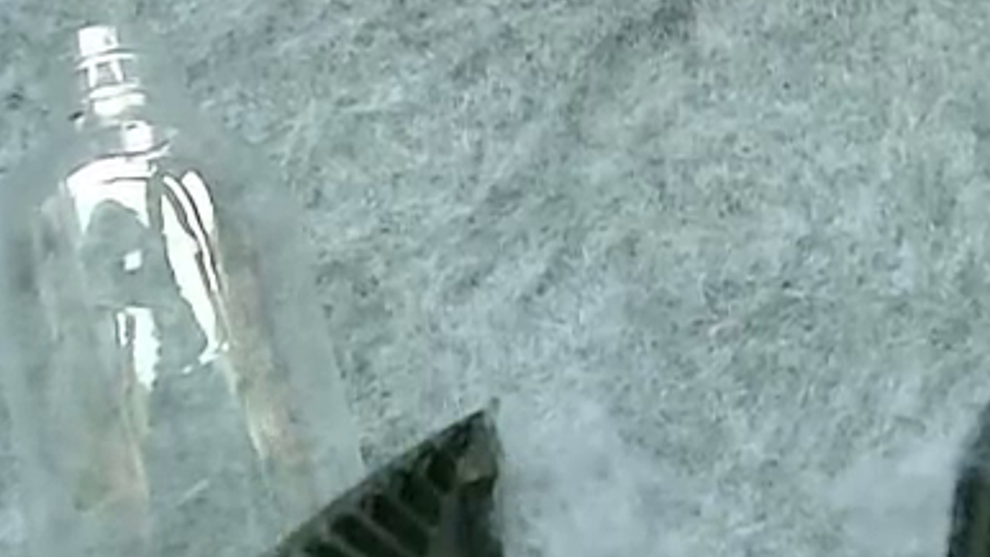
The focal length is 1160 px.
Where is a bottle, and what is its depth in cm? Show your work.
Pixel: (175, 396)
Opposite edges: (9, 390), (329, 346)
Size in the image = √((329 − 9)² + (390 − 346)²) = 323 px
Physical size ≈ 5.0 cm
Distance from the camera = focal length × physical size / size in the image = 1160 × 5.0 / 323 = 18.0 cm
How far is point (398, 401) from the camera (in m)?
0.17
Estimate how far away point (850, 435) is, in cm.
16.7
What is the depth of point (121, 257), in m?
0.18
